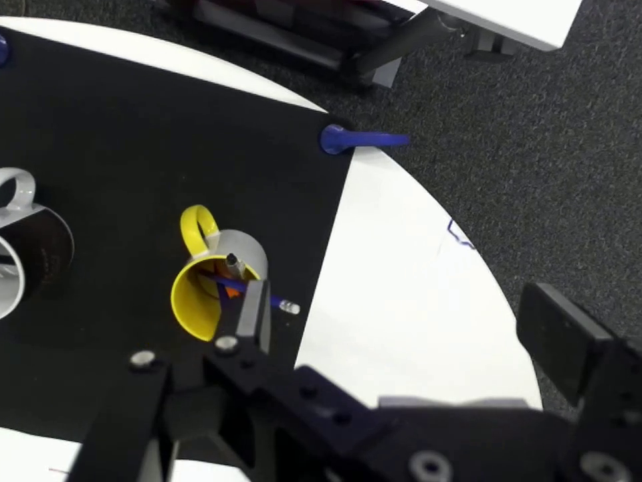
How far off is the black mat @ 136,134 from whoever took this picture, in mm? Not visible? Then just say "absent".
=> ~444 millimetres
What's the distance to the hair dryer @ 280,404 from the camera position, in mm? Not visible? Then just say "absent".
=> absent
